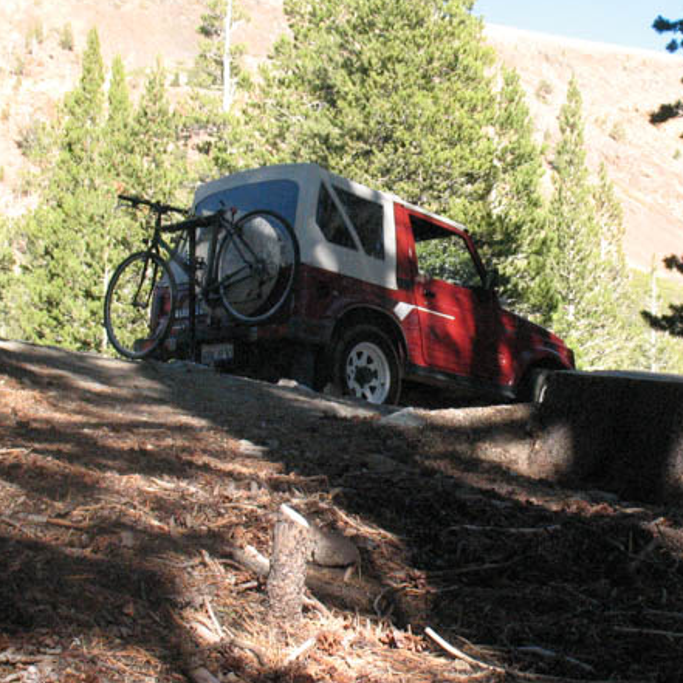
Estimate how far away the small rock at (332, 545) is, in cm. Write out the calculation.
Endpoints: (311, 551), (359, 551)
True span: about 17.0 cm
Span in pixels = 359 - 311 = 48 px
Focal length: about 930 px
Distance from the camera = focal length * true span / span in pixels = 930 * 17.0 / 48 = 329.4 cm
